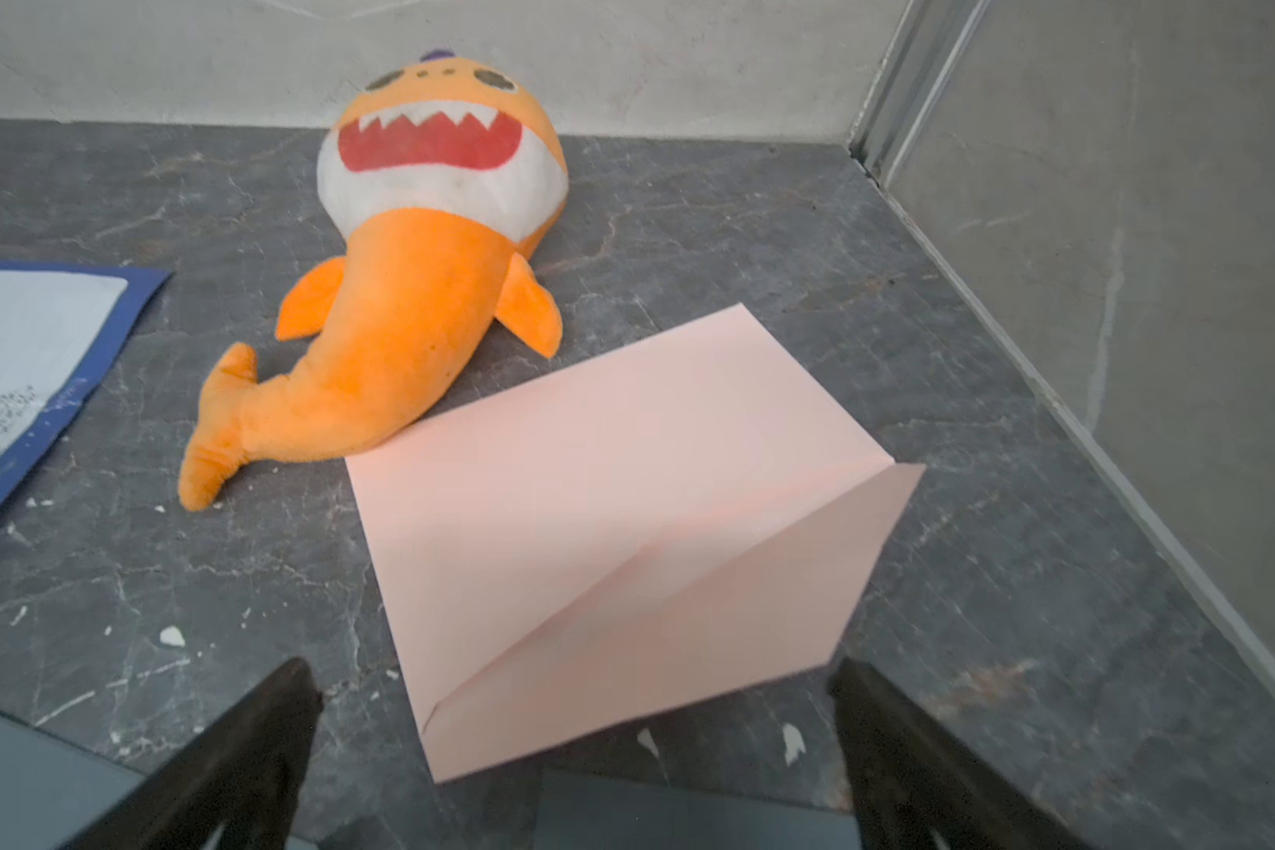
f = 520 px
With an aperture of 6.1 cm, is the gripper wide enough for the pink envelope? True or false? -> false
Moving the orange shark plush toward the pink envelope: up or down, as seen in the picture? -> down
Picture the camera frozen in place: which way must the orange shark plush move to reach the horizontal centre of the image? -> right
